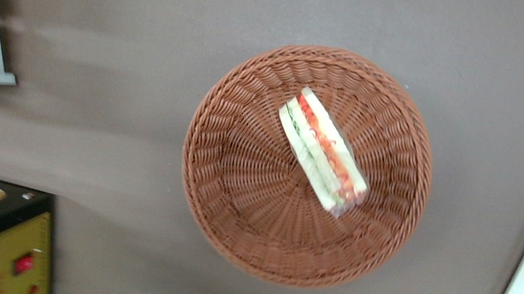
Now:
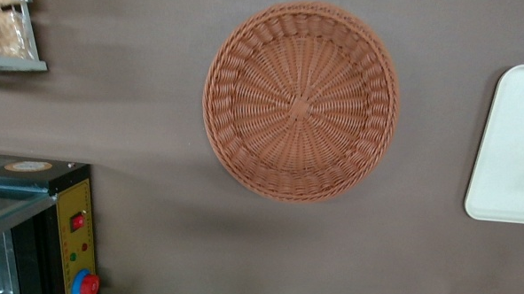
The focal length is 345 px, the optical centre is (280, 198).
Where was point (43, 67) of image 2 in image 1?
[11, 81]
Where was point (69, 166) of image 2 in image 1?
[26, 197]
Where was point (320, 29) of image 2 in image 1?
[342, 81]
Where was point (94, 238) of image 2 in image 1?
[50, 276]
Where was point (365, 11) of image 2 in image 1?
[405, 64]
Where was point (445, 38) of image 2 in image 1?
[504, 111]
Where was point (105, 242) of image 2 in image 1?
[64, 281]
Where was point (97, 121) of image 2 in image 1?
[66, 148]
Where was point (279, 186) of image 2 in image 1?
[265, 261]
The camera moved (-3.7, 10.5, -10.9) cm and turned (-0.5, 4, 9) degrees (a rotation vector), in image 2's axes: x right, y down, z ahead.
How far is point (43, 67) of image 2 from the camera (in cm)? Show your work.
In image 1: (11, 81)
Lens distortion: small
Corrected for the turn = (11, 81) rotated by (0.5, -4, -9) degrees = (-47, 119)
Parallax in x = -47 - 43 = -90 px
Pixels from centre = -47 - 280 = -327 px
Depth = (focal length × move right - pixels from centre × move ahead) / parallax = (345 × (-3.7) - (-327) × (-10.9)) / (-90) = (-1276.5 - 3564.3) / (-90) = -4840.8 / (-90) = 53.8 cm
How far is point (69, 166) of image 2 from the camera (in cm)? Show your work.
In image 1: (26, 197)
Lens distortion: small
Corrected for the turn = (26, 197) rotated by (0.5, -4, -9) degrees = (-10, 238)
Parallax in x = -10 - 69 = -79 px
Pixels from centre = -10 - 280 = -290 px
Depth = (focal length × move right - pixels from centre × move ahead) / parallax = (345 × (-3.7) - (-290) × (-10.9)) / (-79) = (-1276.5 - 3161) / (-79) = -4437.5 / (-79) = 56.2 cm
